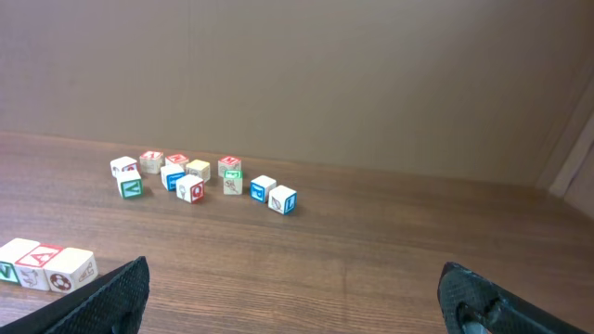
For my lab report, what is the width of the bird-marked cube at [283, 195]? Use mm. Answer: 41 mm.
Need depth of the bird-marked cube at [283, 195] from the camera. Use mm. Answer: 453 mm.
